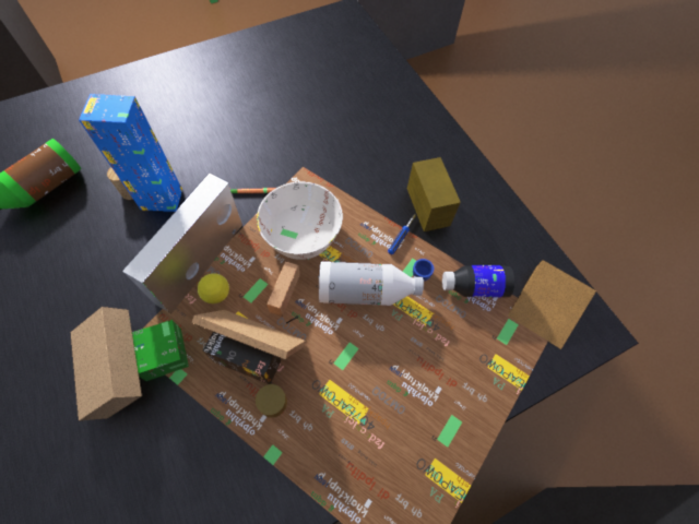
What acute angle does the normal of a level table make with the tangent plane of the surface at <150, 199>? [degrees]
About 0 degrees
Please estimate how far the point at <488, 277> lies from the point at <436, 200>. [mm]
About 155 millimeters
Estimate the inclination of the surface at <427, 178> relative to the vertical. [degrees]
About 89 degrees
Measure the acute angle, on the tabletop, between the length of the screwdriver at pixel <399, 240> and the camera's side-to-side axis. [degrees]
About 59 degrees
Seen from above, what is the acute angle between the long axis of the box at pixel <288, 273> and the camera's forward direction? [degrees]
About 15 degrees
